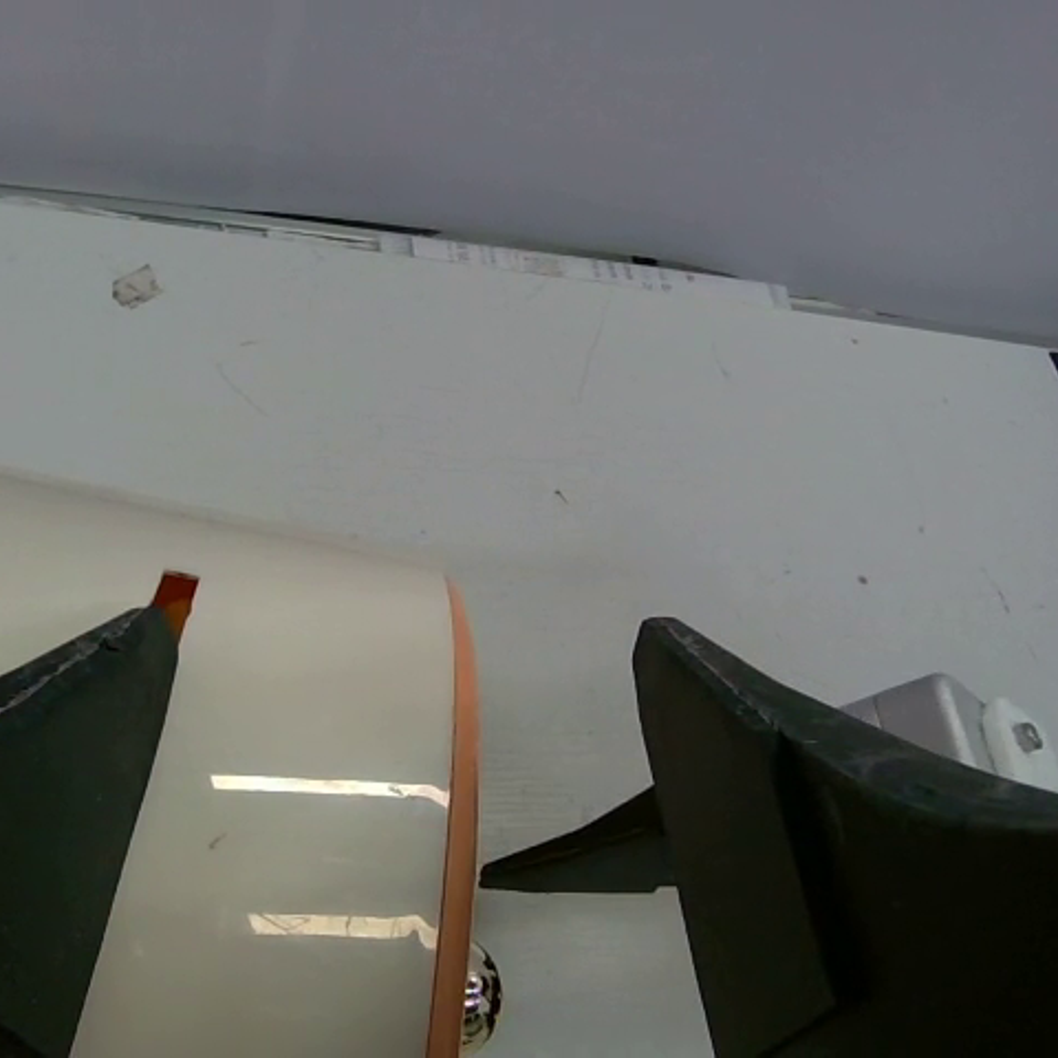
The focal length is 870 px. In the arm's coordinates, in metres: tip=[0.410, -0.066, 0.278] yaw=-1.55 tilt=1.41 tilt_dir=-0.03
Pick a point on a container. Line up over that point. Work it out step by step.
Container: at (296, 752)
Spot straight below the gripper: (373, 671)
Gap right in the picture ~ -0.014 m
Gap up in the picture ~ -0.019 m
Picture right, in the arm's axes = (cos(yaw), sin(yaw)) = (cos(-1.55), sin(-1.55)) = (0.021, -1.000)
Picture up, in the arm's axes = (-sin(yaw), cos(yaw)) = (1.000, 0.021)
Move = gap right * picture right + gap up * picture up = -0.014 * (0.021, -1.000) + (-0.019) * (1.000, 0.021) = (-0.019, 0.014) m
Target = tip + move = (0.410, -0.066) + (-0.019, 0.014) = (0.391, -0.052) m
Distance to move = sqrt((-0.019)**2 + 0.014**2) = 0.024 m
Already lined up (within 0.02 m)? 0.024 >= 0.02, so no
